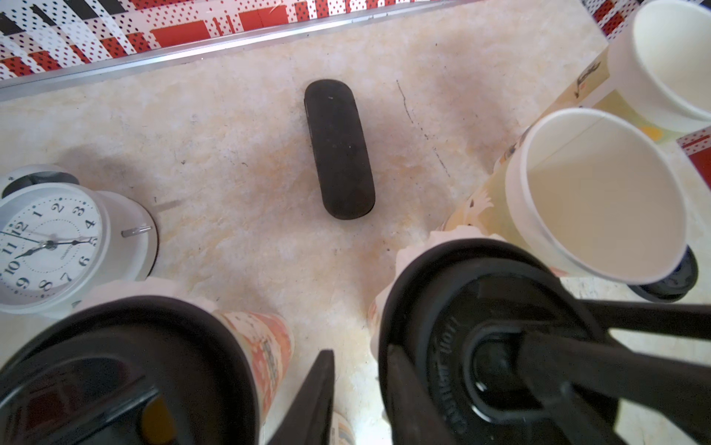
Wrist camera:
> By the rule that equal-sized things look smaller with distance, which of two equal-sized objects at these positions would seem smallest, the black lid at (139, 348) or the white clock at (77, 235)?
the white clock
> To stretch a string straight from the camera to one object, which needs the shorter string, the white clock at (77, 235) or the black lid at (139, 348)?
the black lid
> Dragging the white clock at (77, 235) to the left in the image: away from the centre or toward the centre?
away from the centre
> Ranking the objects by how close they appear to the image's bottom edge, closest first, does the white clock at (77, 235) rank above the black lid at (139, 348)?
no
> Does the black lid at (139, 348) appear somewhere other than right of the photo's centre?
yes
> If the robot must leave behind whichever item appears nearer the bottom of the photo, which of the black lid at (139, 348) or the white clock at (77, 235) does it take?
the white clock
